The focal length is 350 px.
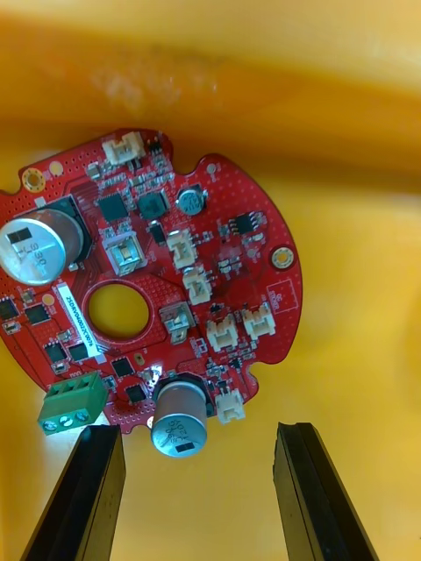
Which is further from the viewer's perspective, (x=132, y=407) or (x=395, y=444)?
(x=395, y=444)

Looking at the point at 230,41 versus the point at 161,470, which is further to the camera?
the point at 161,470

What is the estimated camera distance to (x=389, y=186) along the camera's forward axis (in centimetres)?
11.1

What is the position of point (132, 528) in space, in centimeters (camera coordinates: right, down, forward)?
(-2.9, 10.5, 13.9)

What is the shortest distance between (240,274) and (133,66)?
0.062 m

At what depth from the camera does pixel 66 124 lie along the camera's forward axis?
0.296 feet

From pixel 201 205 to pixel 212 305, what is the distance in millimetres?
30

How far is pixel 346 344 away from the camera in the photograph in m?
0.127

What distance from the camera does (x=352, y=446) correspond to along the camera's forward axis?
0.145 m

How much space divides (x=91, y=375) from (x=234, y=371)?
4.5cm

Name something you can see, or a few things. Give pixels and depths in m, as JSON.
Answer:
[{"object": "round red circuit board", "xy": [220, 236], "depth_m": 0.093}]

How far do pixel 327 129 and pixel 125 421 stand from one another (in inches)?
4.45

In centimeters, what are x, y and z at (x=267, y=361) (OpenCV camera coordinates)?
(2.0, 2.8, 10.7)

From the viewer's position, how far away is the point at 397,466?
15.4cm

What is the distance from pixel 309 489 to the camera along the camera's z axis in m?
0.079

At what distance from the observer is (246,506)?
0.476 feet

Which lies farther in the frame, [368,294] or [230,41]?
[368,294]

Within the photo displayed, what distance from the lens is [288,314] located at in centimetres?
10.2
